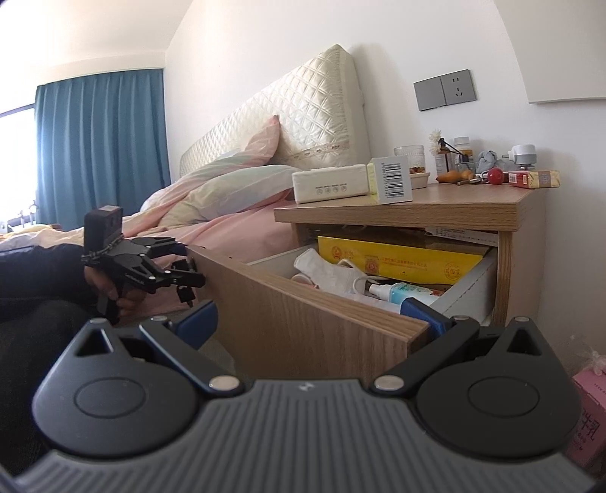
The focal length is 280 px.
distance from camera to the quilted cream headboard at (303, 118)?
831 millimetres

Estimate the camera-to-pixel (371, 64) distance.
734 millimetres

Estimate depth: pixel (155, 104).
2676 millimetres

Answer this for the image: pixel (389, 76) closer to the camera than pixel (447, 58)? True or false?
false

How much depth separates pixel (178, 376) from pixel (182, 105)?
2126 millimetres

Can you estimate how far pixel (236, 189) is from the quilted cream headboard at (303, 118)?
356 millimetres

